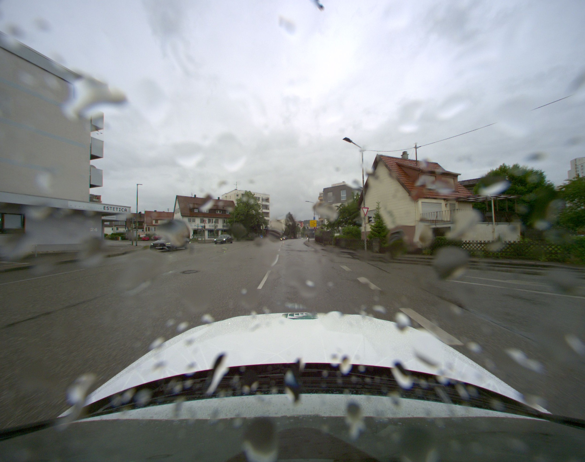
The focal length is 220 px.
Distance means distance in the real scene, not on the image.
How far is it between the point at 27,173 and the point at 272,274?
21.4 m

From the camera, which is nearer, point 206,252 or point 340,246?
point 206,252

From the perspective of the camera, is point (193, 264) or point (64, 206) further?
point (64, 206)

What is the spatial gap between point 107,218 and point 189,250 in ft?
50.2

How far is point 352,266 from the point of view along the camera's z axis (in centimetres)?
993

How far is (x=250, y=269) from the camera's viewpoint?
900 centimetres

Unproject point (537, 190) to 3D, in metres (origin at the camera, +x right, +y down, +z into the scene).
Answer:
(23.69, -3.85, 21.53)

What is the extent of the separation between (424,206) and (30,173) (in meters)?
30.5

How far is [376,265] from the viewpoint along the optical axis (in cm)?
982

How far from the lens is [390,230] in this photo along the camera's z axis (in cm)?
2052

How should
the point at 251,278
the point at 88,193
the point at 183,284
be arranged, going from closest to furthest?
the point at 183,284 → the point at 251,278 → the point at 88,193

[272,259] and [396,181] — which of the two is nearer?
[272,259]

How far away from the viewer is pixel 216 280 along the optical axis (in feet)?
23.0

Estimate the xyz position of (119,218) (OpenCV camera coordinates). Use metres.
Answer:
(-22.15, -1.38, 27.30)

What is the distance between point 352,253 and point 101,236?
2295cm

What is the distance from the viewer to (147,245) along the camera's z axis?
25.2 meters

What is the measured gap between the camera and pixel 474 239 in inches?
605

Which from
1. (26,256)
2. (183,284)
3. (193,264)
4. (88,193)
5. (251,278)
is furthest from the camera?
(88,193)

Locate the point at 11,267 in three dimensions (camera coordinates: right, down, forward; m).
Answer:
(-12.60, 1.64, 9.66)

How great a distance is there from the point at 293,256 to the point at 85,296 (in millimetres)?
10140

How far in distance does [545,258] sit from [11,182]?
3254 centimetres

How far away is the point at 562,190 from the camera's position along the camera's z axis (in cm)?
1557

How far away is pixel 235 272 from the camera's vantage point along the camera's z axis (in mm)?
8638
